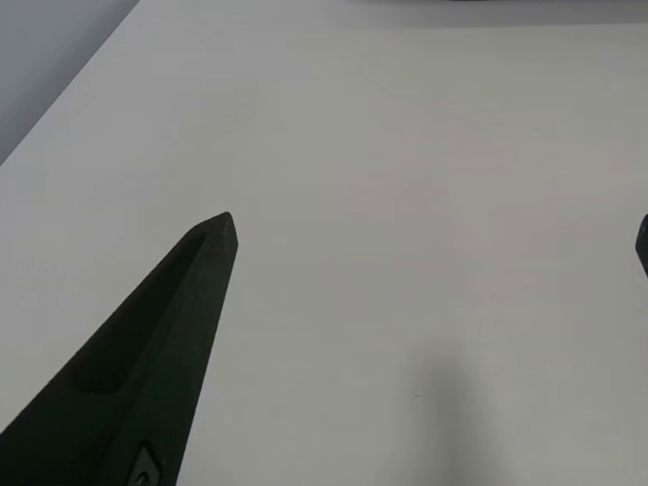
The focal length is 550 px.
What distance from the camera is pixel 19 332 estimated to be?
0.237 m

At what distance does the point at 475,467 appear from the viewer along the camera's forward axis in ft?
0.551

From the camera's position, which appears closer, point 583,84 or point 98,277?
point 98,277

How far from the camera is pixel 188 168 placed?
30.3 cm

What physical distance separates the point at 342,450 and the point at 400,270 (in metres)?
0.081

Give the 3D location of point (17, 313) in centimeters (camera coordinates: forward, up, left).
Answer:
(24.4, -3.0, 12.6)

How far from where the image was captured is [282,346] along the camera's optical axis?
0.213 m

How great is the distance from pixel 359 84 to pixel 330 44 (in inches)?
2.51

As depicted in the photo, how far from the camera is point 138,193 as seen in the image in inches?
11.52

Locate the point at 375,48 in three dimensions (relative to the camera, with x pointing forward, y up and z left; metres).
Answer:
(0.381, 0.136, -0.037)

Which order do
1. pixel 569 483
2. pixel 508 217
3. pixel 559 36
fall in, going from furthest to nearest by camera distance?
pixel 559 36, pixel 508 217, pixel 569 483

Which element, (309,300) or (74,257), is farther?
(74,257)

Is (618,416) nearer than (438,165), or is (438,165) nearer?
(618,416)

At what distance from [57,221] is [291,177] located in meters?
0.116

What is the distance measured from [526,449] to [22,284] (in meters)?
0.220

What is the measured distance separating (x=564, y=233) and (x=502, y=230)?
2.8 cm

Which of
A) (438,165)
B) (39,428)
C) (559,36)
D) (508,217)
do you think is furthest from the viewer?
(559,36)

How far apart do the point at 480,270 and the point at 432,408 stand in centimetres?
6.7

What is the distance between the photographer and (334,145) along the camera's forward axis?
303 mm

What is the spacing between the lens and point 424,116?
313 millimetres

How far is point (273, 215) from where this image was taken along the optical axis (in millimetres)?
267

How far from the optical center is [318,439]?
18.4 cm

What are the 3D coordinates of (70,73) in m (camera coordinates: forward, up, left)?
(0.417, 0.122, 0.180)
